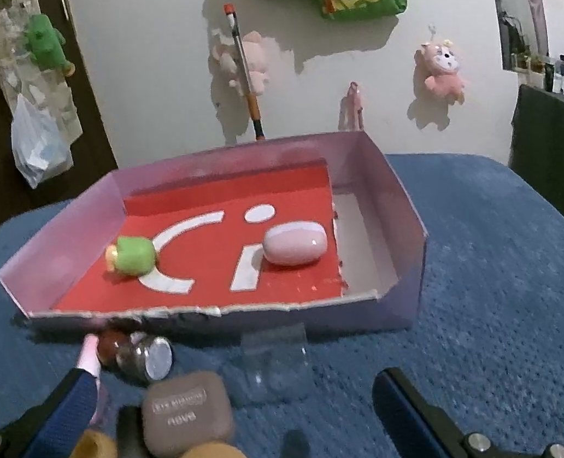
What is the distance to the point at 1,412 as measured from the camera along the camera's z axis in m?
0.157

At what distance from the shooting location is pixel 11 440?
0.159ft

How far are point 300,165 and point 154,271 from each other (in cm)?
19.3

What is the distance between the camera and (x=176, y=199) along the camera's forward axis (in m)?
0.390

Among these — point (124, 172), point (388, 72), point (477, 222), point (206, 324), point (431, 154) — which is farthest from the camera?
point (388, 72)

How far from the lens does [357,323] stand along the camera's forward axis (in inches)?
7.47

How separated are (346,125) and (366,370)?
1.238 metres

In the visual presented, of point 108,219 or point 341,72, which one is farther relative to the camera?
point 341,72

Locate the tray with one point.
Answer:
[407, 245]

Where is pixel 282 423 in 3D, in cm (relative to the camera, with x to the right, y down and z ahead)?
(0.3, 9.9, 15.2)

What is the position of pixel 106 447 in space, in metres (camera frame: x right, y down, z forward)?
(-0.089, 0.112, 0.129)

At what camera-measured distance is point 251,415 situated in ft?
0.517

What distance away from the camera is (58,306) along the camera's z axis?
258 mm

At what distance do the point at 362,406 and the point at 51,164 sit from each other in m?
1.044

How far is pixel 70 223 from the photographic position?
305 mm

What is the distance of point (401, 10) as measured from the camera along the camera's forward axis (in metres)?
0.942

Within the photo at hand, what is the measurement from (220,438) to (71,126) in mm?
1278

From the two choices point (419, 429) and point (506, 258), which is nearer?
point (419, 429)
